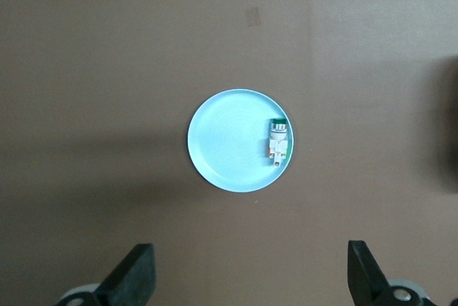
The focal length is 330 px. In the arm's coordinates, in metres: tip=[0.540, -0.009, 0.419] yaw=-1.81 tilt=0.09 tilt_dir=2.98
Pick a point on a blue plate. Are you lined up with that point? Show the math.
Blue plate: at (229, 130)
Where the gripper would land: (266, 118)
Gap right in the image ≈ -0.067 m
Gap up in the image ≈ -0.021 m
Image right, in the arm's axes = (cos(yaw), sin(yaw)) = (cos(-1.81), sin(-1.81)) = (-0.237, -0.972)
Image up, in the arm's axes = (-sin(yaw), cos(yaw)) = (0.972, -0.237)
Move = gap right × image right + gap up × image up = -0.067 × (-0.237, -0.972) + (-0.021) × (0.972, -0.237) = (-0.005, 0.070) m
New position = tip + move = (0.540, -0.009) + (-0.005, 0.070) = (0.535, 0.061) m
Length of the move = √((-0.005)² + 0.070²) = 0.070 m
Lined up (within 0.02 m)? 0.070 ≥ 0.02, so no
